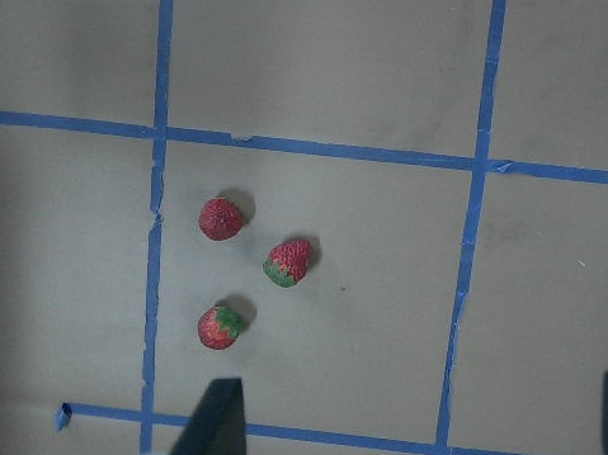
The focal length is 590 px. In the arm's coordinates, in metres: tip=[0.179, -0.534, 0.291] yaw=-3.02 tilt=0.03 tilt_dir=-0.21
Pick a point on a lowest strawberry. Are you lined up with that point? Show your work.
Lowest strawberry: at (222, 325)
Spot straight below the gripper: (406, 217)
Offset right in the picture ≈ -0.139 m
Offset up in the picture ≈ -0.077 m
Picture right, in the arm's axes = (cos(yaw), sin(yaw)) = (cos(-3.02), sin(-3.02)) = (-0.993, -0.121)
Picture up, in the arm's axes = (-sin(yaw), cos(yaw)) = (0.121, -0.993)
Move = offset right × picture right + offset up × picture up = -0.139 × (-0.993, -0.121) + (-0.077) × (0.121, -0.993) = (0.129, 0.093) m
Goal = tip + move = (0.179, -0.534) + (0.129, 0.093) = (0.308, -0.441) m
Distance to move = √(0.129² + 0.093²) = 0.159 m
Lined up (within 0.02 m)? 0.159 ≥ 0.02, so no
